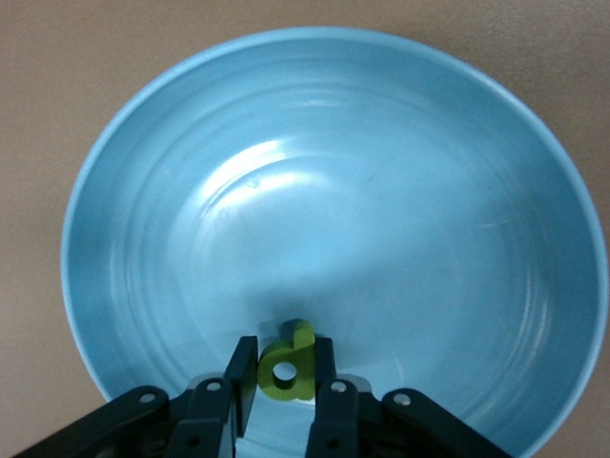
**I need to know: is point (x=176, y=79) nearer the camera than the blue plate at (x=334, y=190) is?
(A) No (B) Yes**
(B)

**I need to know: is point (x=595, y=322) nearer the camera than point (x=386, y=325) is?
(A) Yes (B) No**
(A)

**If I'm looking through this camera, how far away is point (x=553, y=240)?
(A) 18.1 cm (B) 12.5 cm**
(B)

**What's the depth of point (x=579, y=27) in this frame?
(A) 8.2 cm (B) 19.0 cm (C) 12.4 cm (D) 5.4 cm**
(C)

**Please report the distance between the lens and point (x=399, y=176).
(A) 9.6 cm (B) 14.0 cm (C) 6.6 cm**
(B)

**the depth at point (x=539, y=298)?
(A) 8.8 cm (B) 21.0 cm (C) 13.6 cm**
(C)

